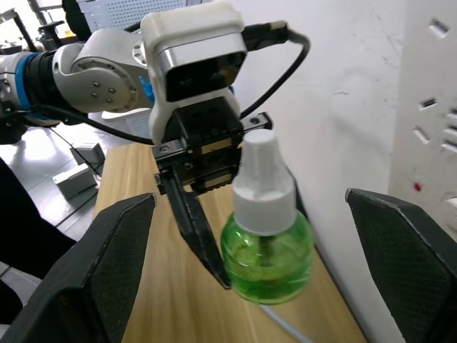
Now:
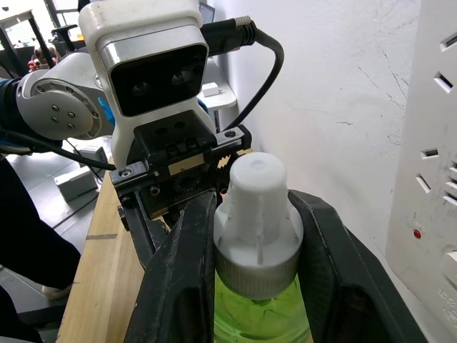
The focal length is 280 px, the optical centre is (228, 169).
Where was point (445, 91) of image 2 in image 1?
[441, 37]
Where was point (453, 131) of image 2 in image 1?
[448, 76]
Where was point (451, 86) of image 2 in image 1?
[447, 31]
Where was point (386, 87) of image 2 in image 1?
[381, 51]
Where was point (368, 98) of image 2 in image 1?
[363, 64]
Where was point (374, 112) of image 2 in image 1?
[370, 78]
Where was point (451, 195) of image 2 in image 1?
[450, 142]
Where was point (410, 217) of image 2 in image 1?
[410, 172]
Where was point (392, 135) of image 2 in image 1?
[389, 98]
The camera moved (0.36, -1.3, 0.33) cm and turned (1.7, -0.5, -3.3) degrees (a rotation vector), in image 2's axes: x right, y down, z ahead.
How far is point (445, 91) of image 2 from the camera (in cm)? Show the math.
In image 1: (441, 37)
Lens distortion: small
Without the rotation = (441, 37) rotated by (-1.7, 0.5, 3.3) degrees = (449, 59)
Disparity in y = 59 - 91 = -32 px
Pixels from centre = 59 - 169 = -110 px
Depth = (focal length * move down - pixels from centre * move ahead) / disparity = (280 * (-1.3) - (-110) * 0.33) / (-32) = (-364 - (-36.3)) / (-32) = -327.7 / (-32) = 10.2 cm
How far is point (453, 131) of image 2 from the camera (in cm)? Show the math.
In image 1: (448, 76)
Lens distortion: too large to triangulate
Estimated depth ~ 10.0 cm
